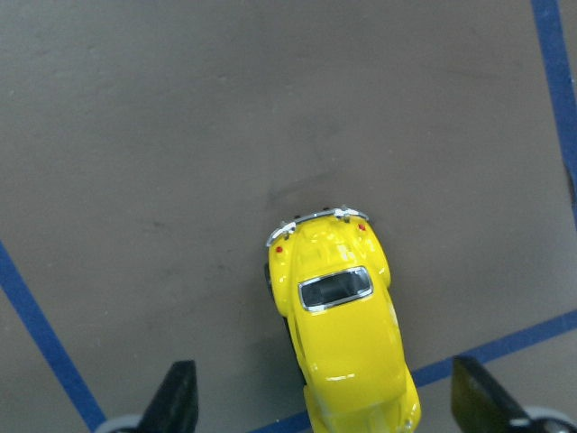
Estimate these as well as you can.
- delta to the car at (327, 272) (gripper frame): right: 0.1 inches, up: 1.5 inches, back: 0.2 inches
